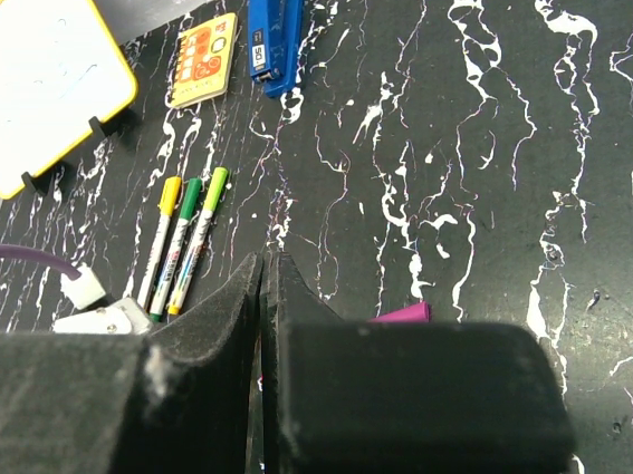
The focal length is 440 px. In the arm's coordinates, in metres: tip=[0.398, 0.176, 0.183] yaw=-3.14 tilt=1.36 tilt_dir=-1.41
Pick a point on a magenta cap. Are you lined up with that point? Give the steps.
Magenta cap: at (415, 312)
Going straight down, the gripper lands at: (426, 327)
Offset right in the picture: about -0.002 m
Offset up in the picture: about 0.008 m
Picture right, in the arm's axes = (cos(yaw), sin(yaw)) = (cos(-3.14), sin(-3.14)) = (-1.000, -0.002)
Picture up, in the arm's axes = (-sin(yaw), cos(yaw)) = (0.002, -1.000)
Move = offset right * picture right + offset up * picture up = -0.002 * (-1.000, -0.002) + 0.008 * (0.002, -1.000) = (0.002, -0.008) m
New position = tip + move = (0.398, 0.176) + (0.002, -0.008) = (0.400, 0.168) m
Distance to move = sqrt(0.002^2 + (-0.008)^2) = 0.008 m
Lined up (within 0.02 m)? 0.008 < 0.02, so yes
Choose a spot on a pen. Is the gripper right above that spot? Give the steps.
Pen: at (219, 173)
Going straight down, the gripper lands at: (426, 327)
Offset right in the picture: about -0.170 m
Offset up in the picture: about 0.159 m
Picture right, in the arm's axes = (cos(yaw), sin(yaw)) = (cos(-3.14), sin(-3.14)) = (-1.000, -0.002)
Picture up, in the arm's axes = (-sin(yaw), cos(yaw)) = (0.002, -1.000)
Move = offset right * picture right + offset up * picture up = -0.170 * (-1.000, -0.002) + 0.159 * (0.002, -1.000) = (0.170, -0.159) m
New position = tip + move = (0.398, 0.176) + (0.170, -0.159) = (0.568, 0.017) m
Distance to move = sqrt(0.170^2 + (-0.159)^2) = 0.233 m
Lined up (within 0.02 m)? 0.233 >= 0.02, so no
